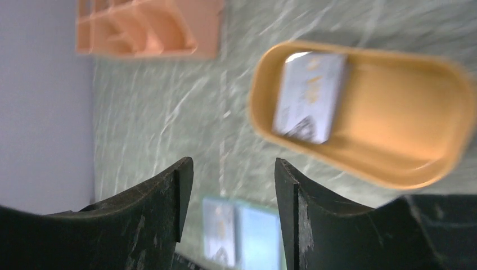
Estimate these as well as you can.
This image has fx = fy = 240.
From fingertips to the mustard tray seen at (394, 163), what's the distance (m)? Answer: 0.162 meters
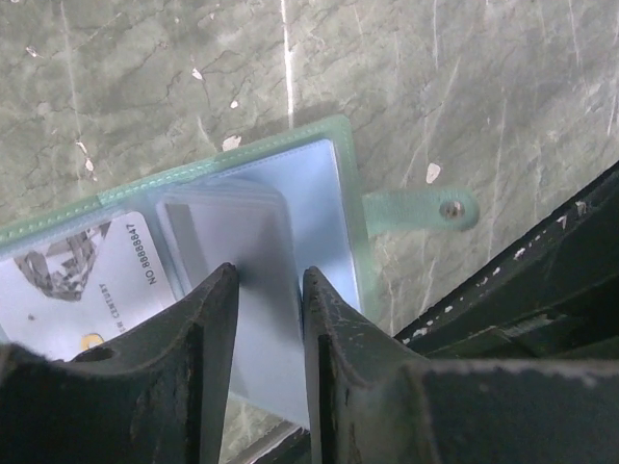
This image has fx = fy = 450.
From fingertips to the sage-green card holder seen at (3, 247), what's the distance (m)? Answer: 0.089 meters
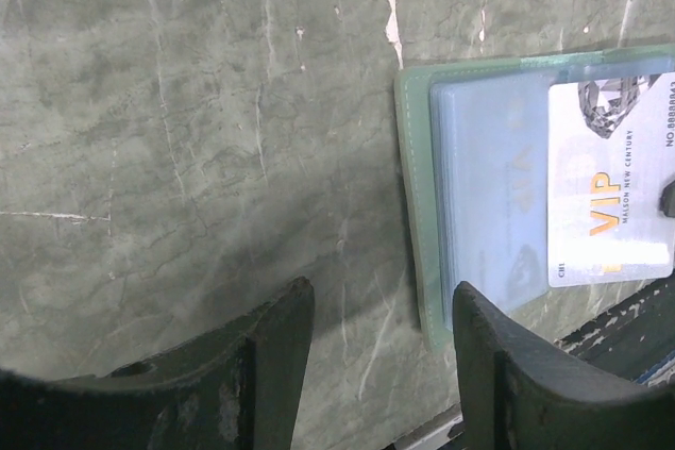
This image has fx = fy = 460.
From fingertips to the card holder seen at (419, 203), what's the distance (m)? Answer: 0.033 meters
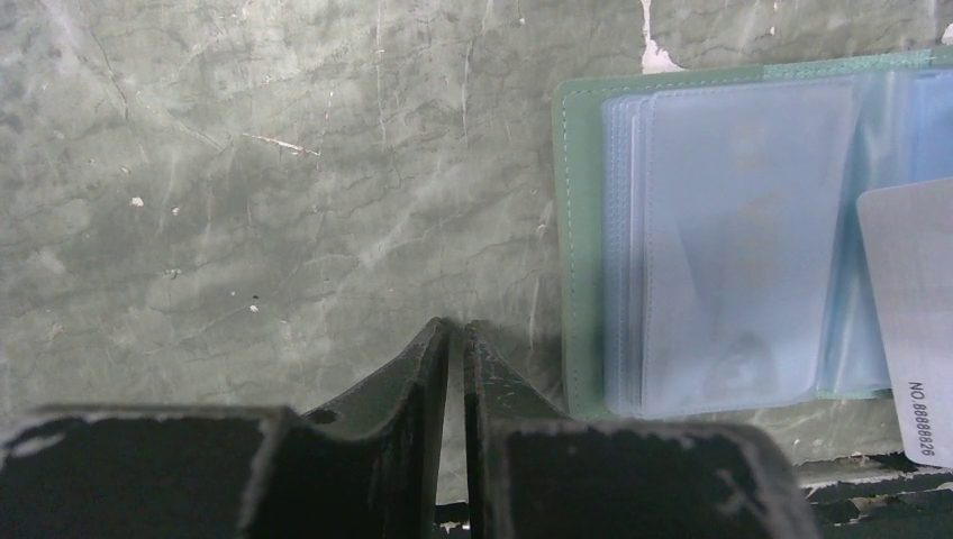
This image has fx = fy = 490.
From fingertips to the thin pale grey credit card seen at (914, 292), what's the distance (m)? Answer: 0.128 meters
